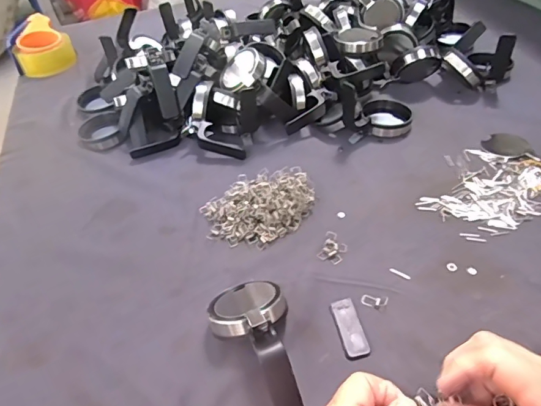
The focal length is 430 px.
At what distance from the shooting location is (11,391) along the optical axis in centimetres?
37.1

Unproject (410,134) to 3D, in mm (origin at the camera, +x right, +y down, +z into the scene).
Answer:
(188, -92, 582)

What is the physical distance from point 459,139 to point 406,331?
0.970ft

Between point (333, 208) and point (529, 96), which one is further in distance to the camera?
point (529, 96)

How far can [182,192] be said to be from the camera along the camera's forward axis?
54.1 cm

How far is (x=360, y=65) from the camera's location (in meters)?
0.608

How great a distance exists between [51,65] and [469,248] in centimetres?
77.6

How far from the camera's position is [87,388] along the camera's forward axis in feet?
1.215

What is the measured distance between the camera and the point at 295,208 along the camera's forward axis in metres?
0.480

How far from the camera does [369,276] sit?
0.431 metres

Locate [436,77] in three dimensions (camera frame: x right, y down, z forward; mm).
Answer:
(263, -200, 688)

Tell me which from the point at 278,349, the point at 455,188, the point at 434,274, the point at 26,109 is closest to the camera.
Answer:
the point at 278,349

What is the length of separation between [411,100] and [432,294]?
332mm

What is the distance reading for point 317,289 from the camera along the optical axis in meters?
0.422

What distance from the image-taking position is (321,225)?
488 mm

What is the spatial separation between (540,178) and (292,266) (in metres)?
0.307

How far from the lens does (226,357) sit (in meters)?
0.383

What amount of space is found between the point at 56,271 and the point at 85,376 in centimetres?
13.3

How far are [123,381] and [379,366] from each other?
220 mm

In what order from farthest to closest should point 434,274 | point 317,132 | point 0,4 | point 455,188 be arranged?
point 0,4, point 317,132, point 455,188, point 434,274

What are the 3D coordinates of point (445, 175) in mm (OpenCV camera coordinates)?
(213, -34, 525)

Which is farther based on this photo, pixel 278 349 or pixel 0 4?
pixel 0 4

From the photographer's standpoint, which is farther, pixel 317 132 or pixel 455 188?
pixel 317 132
